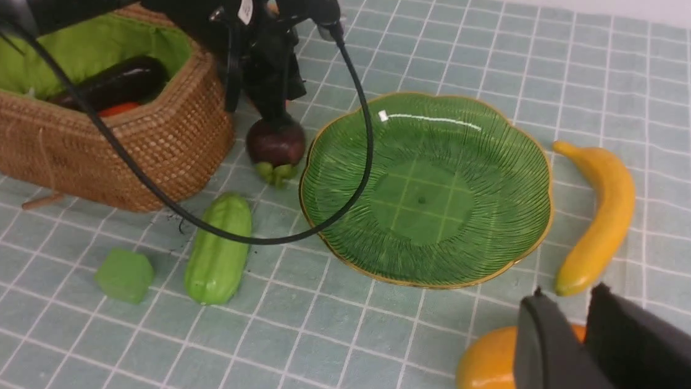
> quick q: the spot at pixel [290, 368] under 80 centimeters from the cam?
Yep
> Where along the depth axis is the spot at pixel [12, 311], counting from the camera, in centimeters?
53.3 centimeters
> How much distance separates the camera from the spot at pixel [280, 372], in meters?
0.484 meters
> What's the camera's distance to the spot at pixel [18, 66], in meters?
0.637 meters
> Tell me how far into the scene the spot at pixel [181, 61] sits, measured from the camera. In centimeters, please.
59.7 centimeters
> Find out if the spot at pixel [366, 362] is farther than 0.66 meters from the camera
Nope
